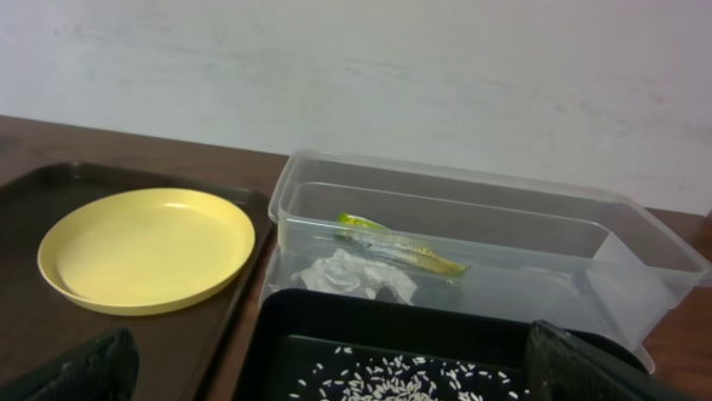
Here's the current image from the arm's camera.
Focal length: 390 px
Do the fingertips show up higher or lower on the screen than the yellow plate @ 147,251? Lower
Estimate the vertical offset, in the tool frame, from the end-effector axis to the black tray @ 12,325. 12.4 centimetres down
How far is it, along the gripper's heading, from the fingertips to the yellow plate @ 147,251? 25.4 centimetres
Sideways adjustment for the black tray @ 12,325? 23.2 centimetres to the left
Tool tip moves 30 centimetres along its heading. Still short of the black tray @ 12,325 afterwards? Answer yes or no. No
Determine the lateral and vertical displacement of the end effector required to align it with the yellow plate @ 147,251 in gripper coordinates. 17.0 centimetres to the left, then 11.6 centimetres down
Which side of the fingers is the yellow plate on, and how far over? 17.0 centimetres to the left
